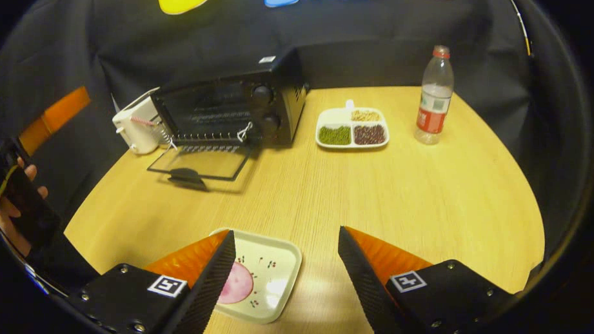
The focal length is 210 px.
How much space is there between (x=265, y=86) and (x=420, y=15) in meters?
0.55

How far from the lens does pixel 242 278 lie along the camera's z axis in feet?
0.77

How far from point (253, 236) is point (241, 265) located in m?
0.05

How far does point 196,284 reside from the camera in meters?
0.08

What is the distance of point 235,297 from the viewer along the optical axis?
0.21 m

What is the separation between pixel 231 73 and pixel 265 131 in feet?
0.51

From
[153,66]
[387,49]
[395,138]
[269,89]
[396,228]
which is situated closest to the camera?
[396,228]

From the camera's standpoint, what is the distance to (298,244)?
27.6cm

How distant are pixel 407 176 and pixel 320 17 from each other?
1.755ft

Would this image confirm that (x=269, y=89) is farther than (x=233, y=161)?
No

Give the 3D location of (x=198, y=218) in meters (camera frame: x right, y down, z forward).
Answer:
(-0.177, 0.112, 0.337)

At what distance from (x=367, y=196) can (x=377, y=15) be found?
1.840 ft

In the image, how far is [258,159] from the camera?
0.44 m

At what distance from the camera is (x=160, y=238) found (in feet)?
1.00

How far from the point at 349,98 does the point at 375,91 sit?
103 mm

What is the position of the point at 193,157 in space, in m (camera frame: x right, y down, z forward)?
(-0.250, -0.021, 0.455)

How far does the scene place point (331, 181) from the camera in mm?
357

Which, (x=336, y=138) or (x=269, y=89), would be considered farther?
(x=336, y=138)

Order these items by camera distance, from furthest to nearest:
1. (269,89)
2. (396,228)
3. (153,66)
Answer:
(153,66), (269,89), (396,228)

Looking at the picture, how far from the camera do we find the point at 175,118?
0.47m

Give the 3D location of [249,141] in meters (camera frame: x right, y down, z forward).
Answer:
(-0.100, -0.060, 0.423)

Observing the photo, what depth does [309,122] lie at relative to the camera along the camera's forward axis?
1.701ft

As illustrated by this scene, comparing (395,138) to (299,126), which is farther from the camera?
(299,126)
